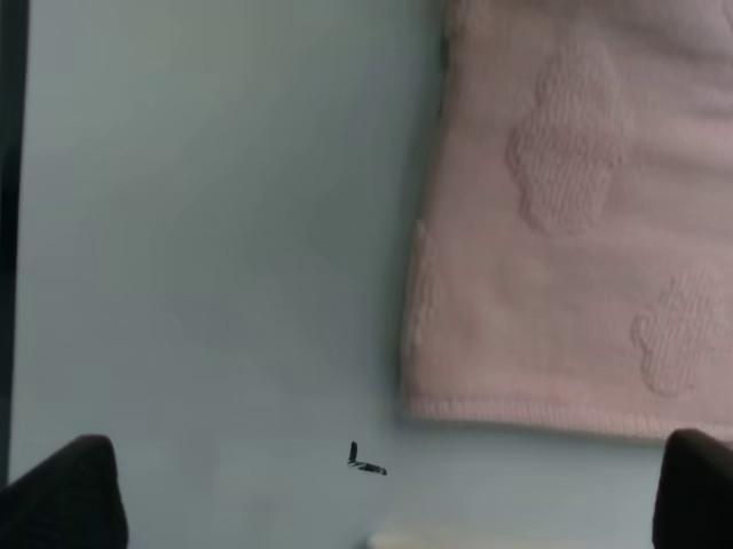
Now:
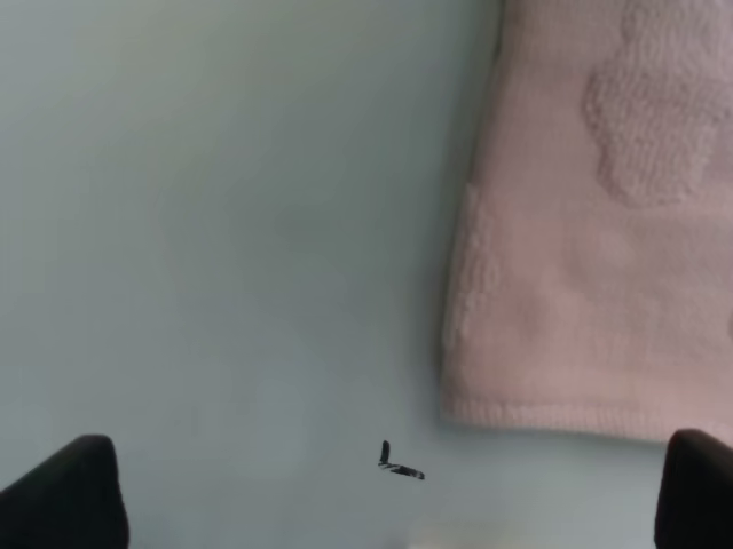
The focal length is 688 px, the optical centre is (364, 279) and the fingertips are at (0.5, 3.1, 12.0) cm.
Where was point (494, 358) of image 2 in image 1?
[441, 362]
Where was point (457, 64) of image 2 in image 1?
[408, 125]
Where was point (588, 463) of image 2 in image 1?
[521, 451]
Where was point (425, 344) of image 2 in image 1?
[385, 354]
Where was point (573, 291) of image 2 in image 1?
[504, 306]
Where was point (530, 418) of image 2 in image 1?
[472, 411]
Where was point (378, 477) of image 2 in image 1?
[347, 475]
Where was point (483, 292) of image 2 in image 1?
[432, 307]
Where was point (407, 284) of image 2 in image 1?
[370, 304]
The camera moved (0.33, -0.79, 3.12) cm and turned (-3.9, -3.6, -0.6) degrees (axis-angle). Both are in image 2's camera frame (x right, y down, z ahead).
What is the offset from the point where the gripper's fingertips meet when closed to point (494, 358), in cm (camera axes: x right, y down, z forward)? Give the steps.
Same point in image 1: (441, 362)
Lens distortion: small
Corrected for the turn = (441, 362) rotated by (3.9, 3.6, 0.6) degrees = (484, 316)
Shift in y = 316 - 358 = -42 px
Pixels from centre = 316 - 279 = 37 px
Depth = (focal length × move down - pixels from centre × move ahead) / shift = (688 × (-0.79) - 37 × 3.12) / (-42) = (-543.52 - 115.44) / (-42) = -658.96 / (-42) = 15.7 cm
Right of the camera = (x - centre x) × depth / focal length = (494 - 364) × 15.7 / 688 = 3.0 cm
Down from the camera = (y - centre y) × depth / focal length = (358 - 279) × 15.7 / 688 = 1.8 cm
From the fingertips = (right, down, depth) - fingertips = (3.0, 1.8, 15.7) - (0.5, 3.1, 12.0) = (2.5, -1.3, 3.7) cm
Between the fingers? no
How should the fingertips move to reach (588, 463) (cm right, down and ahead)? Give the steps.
Same point in image 1: (521, 451)
Lens distortion: small
Corrected for the turn = (521, 451) rotated by (3.9, 3.6, 0.6) degrees = (563, 406)
Shift in y = 406 - 463 = -57 px
Pixels from centre = 406 - 279 = 127 px
Depth = (focal length × move down - pixels from centre × move ahead) / shift = (688 × (-0.79) - 127 × 3.12) / (-57) = (-543.52 - 396.24) / (-57) = -939.76 / (-57) = 16.5 cm
Right of the camera = (x - centre x) × depth / focal length = (588 - 364) × 16.5 / 688 = 5.4 cm
Down from the camera = (y - centre y) × depth / focal length = (463 - 279) × 16.5 / 688 = 4.4 cm
From the fingertips = (right, down, depth) - fingertips = (5.4, 4.4, 16.5) - (0.5, 3.1, 12.0) = (4.9, 1.3, 4.5) cm
Between the fingers? no
